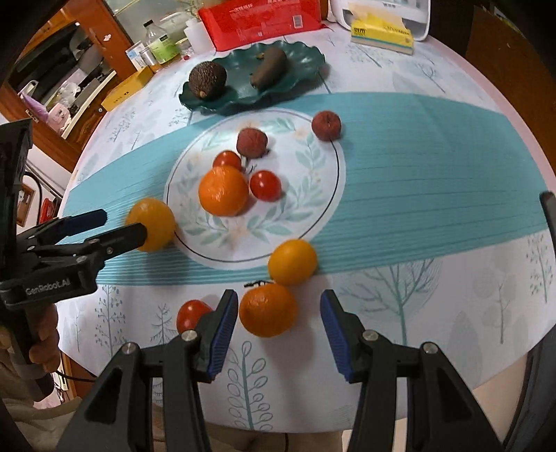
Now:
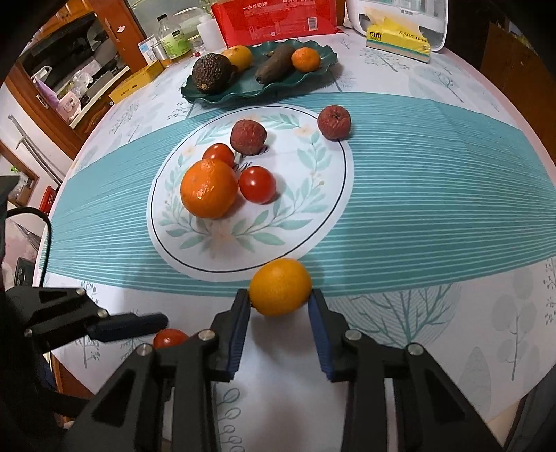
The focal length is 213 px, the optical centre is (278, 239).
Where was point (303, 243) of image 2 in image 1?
[307, 231]
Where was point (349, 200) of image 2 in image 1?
[343, 193]
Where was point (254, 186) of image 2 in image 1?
[263, 187]
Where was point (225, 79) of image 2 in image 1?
[221, 86]
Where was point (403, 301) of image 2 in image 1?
[393, 274]
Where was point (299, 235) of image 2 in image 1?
[304, 225]
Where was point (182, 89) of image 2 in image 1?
[180, 96]
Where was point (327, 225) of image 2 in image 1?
[326, 215]
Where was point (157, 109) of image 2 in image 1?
[156, 116]
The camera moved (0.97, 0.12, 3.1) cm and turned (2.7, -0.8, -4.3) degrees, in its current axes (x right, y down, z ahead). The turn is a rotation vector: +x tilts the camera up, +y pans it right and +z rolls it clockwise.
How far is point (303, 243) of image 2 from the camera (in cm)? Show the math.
In image 1: (307, 231)
Lens distortion: small
Corrected for the turn = (307, 231) rotated by (-2.7, 0.8, 4.3) degrees = (310, 243)
Disparity in x = 310 - 303 = 7 px, too small to triangulate
Estimated depth ≈ 14.4 cm
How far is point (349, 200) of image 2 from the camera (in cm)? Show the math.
In image 1: (343, 193)
Lens distortion: small
Corrected for the turn = (343, 193) rotated by (-2.7, 0.8, 4.3) degrees = (349, 208)
Disparity in y = 208 - 200 = 8 px, too small to triangulate
Estimated depth ≈ 15.0 cm
